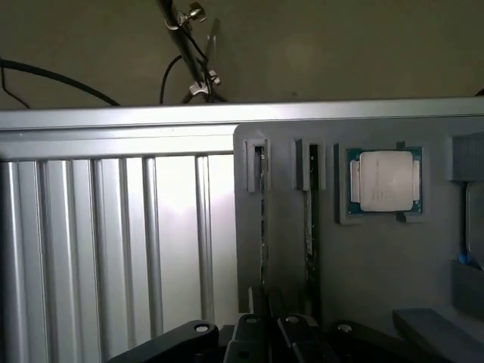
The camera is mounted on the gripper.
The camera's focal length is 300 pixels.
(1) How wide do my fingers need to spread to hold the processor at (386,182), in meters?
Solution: That'd be about 0.051 m.
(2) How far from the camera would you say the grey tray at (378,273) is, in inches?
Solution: 8.6 in, roughly.
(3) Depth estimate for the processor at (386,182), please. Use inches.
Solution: The camera is 8.0 in from the processor at (386,182).
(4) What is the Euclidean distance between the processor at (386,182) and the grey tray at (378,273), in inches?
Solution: I'd say 2.7 in.
